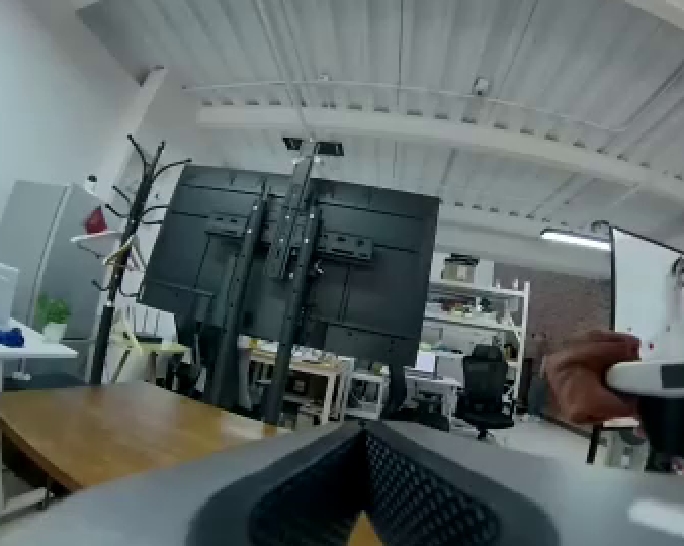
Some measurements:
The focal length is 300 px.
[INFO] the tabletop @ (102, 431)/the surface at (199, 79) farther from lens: the surface at (199, 79)
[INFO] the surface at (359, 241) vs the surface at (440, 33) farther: the surface at (440, 33)
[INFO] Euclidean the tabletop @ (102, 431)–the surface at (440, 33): 2.37 m
